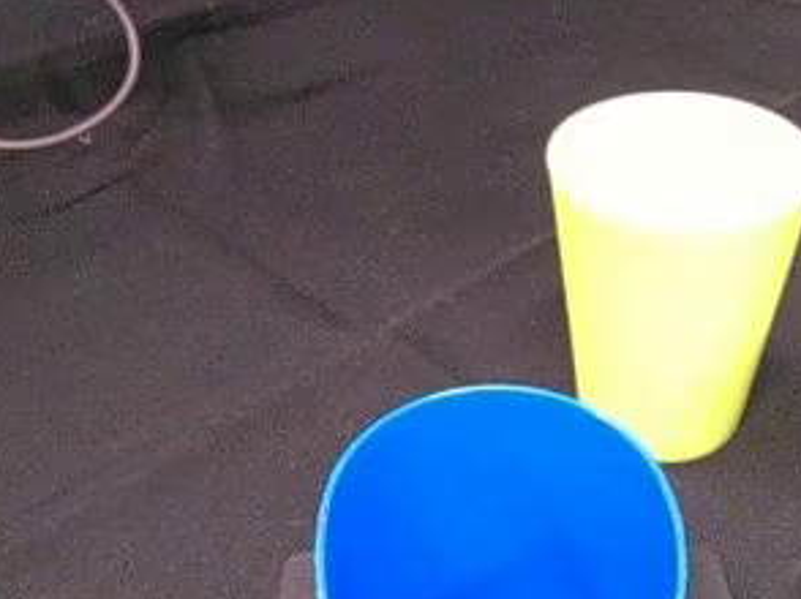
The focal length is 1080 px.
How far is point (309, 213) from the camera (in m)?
0.39
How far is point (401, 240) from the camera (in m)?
0.38
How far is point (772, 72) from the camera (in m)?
0.47
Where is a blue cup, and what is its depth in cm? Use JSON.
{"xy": [497, 554], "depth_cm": 19.3}
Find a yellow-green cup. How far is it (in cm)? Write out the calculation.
Position in the image: (685, 191)
Endpoints: (559, 233), (778, 306)
Size in pixels = sqrt((778 - 559)^2 + (306 - 233)^2) = 231 px
Physical size: about 5.5 cm
Depth = focal length * physical size / size in pixels = 1080 * 5.5 / 231 = 25.7 cm
